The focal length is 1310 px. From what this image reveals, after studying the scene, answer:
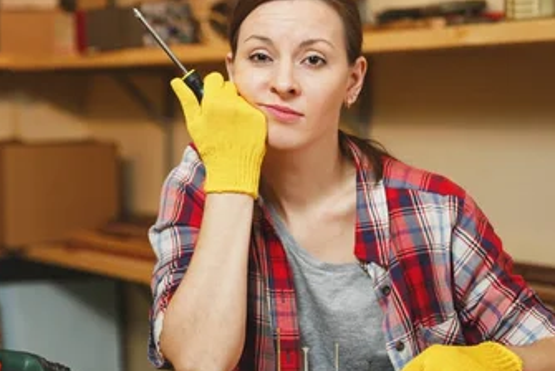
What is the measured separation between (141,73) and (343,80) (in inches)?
102

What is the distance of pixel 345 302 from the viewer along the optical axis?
193 cm

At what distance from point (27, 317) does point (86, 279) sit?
24 centimetres

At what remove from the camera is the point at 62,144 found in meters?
4.19

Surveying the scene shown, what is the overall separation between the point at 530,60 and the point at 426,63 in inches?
14.9

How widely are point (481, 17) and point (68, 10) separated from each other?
2428 mm

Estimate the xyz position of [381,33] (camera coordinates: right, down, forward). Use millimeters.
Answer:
(224, -326, 2805)

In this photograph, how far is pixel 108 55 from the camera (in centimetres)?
384

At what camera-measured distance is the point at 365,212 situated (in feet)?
6.42

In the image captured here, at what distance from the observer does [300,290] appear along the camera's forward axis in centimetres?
194

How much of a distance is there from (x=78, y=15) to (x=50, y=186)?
0.55 metres

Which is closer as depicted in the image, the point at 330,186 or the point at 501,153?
the point at 330,186

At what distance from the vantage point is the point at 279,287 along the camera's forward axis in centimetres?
192

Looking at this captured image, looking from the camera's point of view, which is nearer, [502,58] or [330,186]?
[330,186]

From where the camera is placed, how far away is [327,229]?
1.98 meters

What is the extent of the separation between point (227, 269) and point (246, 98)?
25 centimetres

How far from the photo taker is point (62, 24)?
14.2ft

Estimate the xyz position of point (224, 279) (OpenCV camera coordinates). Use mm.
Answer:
(-72, 127, 1787)

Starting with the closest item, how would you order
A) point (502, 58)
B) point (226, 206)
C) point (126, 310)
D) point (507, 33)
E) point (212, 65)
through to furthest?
point (226, 206) → point (507, 33) → point (502, 58) → point (212, 65) → point (126, 310)

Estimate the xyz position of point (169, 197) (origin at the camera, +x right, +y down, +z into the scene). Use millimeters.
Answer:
(-158, 18, 1934)

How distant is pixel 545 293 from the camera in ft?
8.53

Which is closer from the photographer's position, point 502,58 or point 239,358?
point 239,358

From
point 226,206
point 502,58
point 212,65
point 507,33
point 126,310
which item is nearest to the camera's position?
point 226,206
